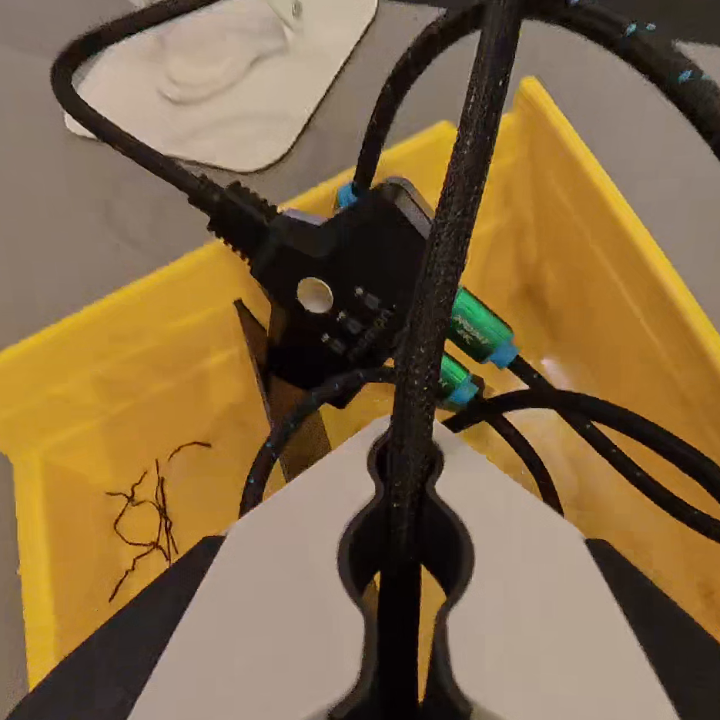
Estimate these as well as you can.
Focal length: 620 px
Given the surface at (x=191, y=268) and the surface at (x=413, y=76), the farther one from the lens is the surface at (x=191, y=268).
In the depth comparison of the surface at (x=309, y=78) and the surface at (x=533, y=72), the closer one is the surface at (x=533, y=72).
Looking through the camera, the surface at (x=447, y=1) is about 460mm away.
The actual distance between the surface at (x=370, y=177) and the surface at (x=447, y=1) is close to 290mm.
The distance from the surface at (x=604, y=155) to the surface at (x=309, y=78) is 213mm.
